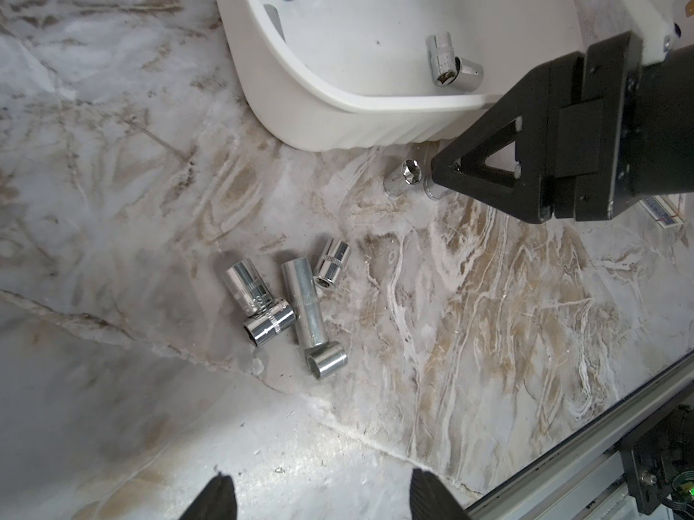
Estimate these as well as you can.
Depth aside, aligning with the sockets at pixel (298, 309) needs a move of 1.5 centimeters to the left and 0.4 centimeters up.
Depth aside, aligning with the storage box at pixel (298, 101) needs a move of 1.2 centimeters to the left and 9.8 centimeters up.
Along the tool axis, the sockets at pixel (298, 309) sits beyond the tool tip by 9.8 centimeters.
